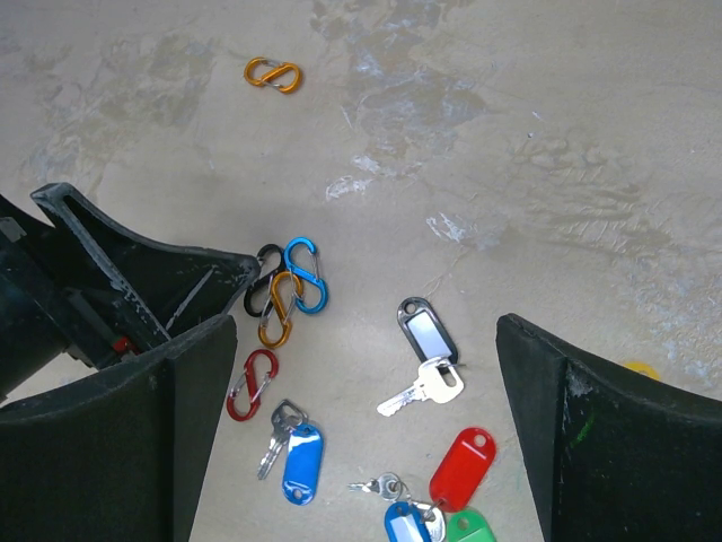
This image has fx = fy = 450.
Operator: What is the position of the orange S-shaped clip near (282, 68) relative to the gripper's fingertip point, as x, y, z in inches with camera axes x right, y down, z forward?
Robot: (-2.5, -6.7, 7.0)
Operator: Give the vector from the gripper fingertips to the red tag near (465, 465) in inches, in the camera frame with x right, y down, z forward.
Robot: (2.1, 3.4, 3.5)
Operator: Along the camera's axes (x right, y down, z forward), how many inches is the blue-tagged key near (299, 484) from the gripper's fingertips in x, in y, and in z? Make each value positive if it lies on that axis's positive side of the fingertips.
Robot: (-1.6, 4.4, 4.7)
